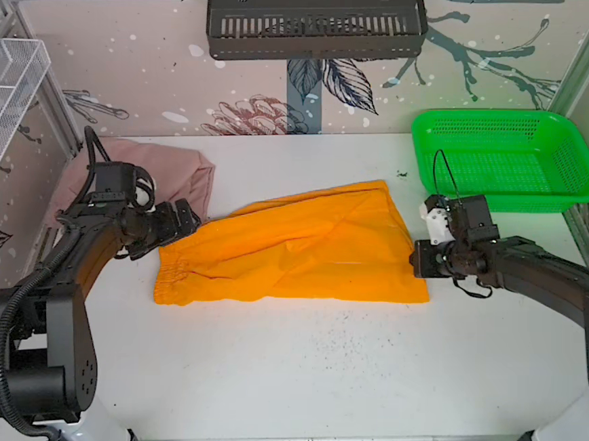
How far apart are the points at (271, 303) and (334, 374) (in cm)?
16.9
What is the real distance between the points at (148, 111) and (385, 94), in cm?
57.8
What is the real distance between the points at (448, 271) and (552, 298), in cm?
24.8
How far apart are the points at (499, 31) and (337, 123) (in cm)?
41.5
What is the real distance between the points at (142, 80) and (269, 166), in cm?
35.5
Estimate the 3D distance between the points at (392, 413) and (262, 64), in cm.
75.0
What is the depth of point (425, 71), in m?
1.142
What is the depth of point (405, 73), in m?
1.136
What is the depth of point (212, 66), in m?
1.119
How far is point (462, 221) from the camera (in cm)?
77.3
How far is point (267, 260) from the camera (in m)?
0.957
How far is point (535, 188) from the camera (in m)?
1.125
